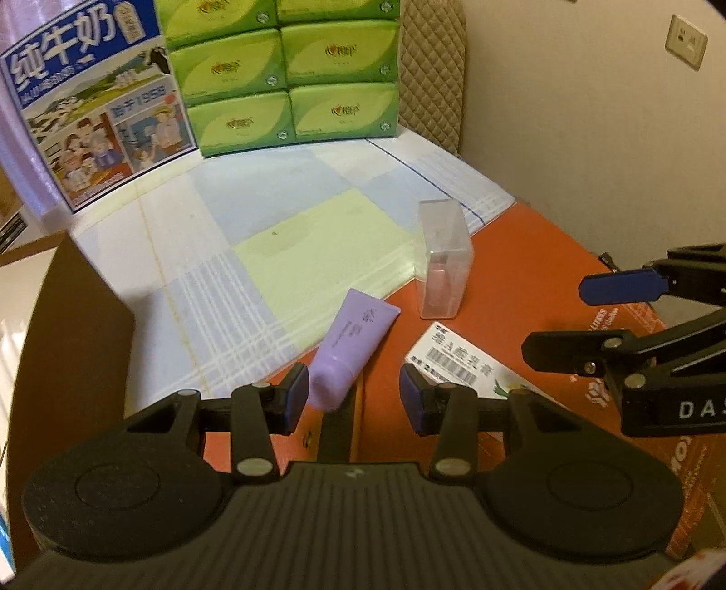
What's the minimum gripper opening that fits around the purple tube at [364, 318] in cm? 3.2
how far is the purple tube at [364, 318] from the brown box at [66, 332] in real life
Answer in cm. 21.5
